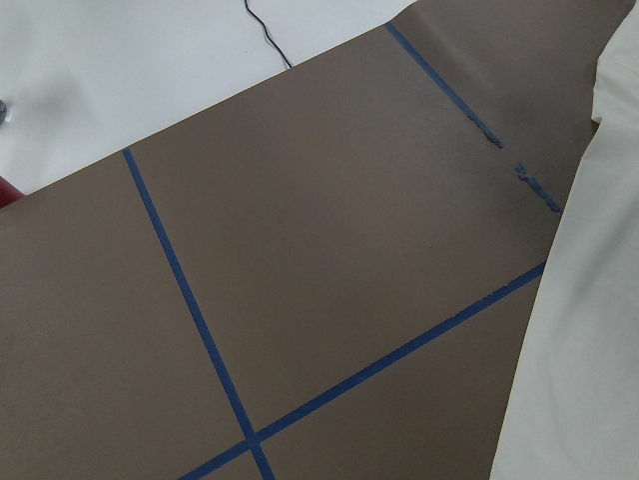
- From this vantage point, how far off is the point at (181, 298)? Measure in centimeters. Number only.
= 51.3
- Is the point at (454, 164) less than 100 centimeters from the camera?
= yes
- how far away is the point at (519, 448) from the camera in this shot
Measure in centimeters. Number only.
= 42.1
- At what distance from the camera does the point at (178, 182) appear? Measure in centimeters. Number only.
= 57.8
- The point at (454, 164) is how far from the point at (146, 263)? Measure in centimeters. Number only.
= 37.9
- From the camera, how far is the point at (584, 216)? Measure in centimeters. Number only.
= 51.0
